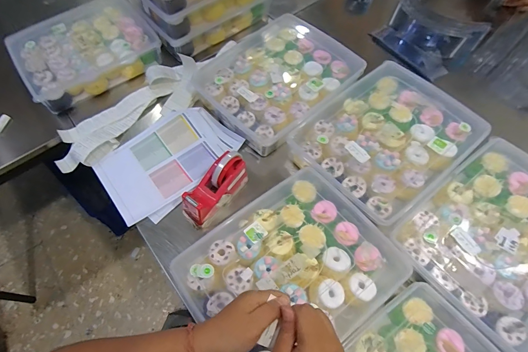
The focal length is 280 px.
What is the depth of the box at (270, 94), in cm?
73.4
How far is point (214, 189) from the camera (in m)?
0.57
